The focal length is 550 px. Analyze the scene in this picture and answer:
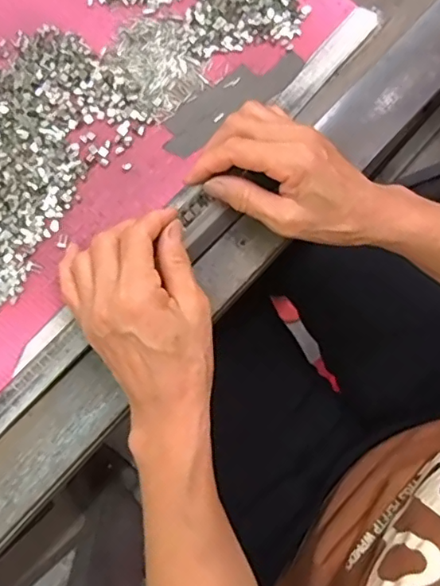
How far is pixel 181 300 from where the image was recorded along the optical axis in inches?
13.23

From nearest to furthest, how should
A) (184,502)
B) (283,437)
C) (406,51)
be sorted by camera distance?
(184,502) < (406,51) < (283,437)

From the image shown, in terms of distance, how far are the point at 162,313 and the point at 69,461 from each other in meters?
0.13

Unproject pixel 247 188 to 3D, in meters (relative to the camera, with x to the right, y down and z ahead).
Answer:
(0.017, -0.069, 0.359)

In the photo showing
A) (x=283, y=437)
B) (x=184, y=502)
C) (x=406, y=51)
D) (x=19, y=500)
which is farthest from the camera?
(x=283, y=437)

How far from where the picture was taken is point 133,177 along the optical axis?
0.39 meters

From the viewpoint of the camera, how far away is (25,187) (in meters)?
0.38

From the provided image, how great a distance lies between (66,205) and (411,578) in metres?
0.30

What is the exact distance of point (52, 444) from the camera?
14.83 inches

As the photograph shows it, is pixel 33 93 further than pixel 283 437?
No

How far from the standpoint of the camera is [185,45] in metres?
0.40

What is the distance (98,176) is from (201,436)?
0.19m

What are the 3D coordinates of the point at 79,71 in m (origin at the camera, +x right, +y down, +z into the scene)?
(-0.106, -0.167, 0.395)

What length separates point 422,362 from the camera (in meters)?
0.59

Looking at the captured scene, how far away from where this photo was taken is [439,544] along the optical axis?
1.037ft

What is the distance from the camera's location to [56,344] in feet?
1.19

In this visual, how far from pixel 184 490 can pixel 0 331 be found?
16.3 centimetres

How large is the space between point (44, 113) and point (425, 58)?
11.48 inches

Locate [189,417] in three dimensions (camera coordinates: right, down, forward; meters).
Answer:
(-0.018, 0.071, 0.325)

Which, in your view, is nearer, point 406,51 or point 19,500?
point 19,500

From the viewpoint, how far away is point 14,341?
373mm

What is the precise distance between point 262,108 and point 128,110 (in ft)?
0.33
